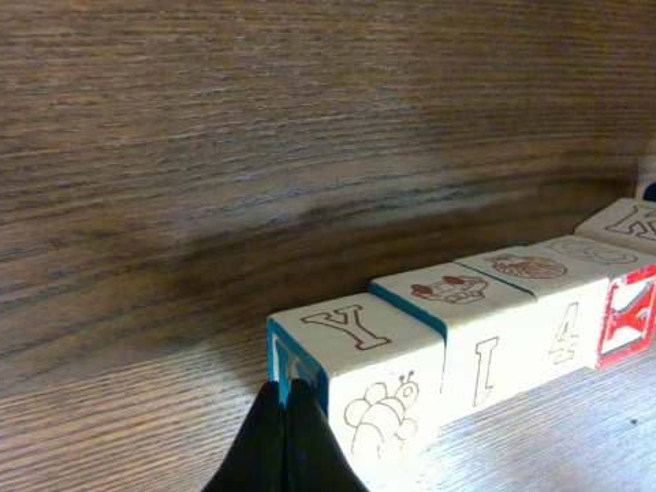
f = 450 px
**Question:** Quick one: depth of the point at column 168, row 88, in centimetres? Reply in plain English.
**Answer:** The point at column 168, row 88 sits 8.6 centimetres from the camera.

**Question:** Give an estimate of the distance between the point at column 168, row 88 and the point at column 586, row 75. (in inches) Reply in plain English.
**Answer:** Measured in 3D, the distance from the point at column 168, row 88 to the point at column 586, row 75 is 5.3 inches.

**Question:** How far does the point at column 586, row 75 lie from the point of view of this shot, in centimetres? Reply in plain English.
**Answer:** Along the camera's viewing axis, the point at column 586, row 75 is 15.0 centimetres out.

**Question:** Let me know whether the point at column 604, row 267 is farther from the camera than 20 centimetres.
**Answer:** no

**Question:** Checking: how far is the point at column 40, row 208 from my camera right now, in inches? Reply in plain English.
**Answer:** In camera coordinates, the point at column 40, row 208 has a depth of 3.1 inches.

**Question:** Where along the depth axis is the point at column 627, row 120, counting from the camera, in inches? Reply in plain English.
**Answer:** The camera sees the point at column 627, row 120 at a depth of 6.6 inches.

